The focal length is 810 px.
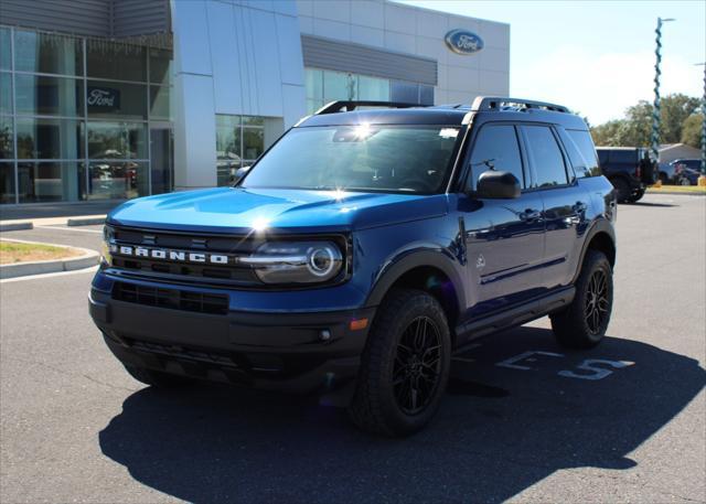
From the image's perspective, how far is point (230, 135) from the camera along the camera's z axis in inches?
1055

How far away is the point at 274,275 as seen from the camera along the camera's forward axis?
4004mm

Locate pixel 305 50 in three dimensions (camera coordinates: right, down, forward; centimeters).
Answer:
(-186, -780, 3120)

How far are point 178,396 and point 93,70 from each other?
22140mm

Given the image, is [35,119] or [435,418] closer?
[435,418]

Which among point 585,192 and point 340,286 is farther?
point 585,192

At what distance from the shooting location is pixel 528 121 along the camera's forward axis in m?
6.02

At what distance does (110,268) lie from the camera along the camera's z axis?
458 centimetres

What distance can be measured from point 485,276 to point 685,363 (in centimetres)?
233

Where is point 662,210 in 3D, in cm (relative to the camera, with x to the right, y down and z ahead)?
(1032, -140, 2691)

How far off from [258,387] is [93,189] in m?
22.7

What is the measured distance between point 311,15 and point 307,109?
17.0 ft

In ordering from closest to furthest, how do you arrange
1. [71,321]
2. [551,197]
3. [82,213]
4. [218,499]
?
1. [218,499]
2. [551,197]
3. [71,321]
4. [82,213]

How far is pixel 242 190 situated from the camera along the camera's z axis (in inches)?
213

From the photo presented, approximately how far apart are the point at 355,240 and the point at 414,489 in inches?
48.9

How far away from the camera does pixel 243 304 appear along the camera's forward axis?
397 centimetres

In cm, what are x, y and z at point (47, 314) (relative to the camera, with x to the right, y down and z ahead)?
(-307, 63, 813)

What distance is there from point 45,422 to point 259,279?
176 cm

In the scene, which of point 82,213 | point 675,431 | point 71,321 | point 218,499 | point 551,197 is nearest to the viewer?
point 218,499

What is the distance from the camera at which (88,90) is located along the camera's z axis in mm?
25094

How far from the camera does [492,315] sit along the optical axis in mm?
5258

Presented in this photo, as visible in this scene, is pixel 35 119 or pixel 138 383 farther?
pixel 35 119

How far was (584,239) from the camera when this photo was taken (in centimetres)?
646
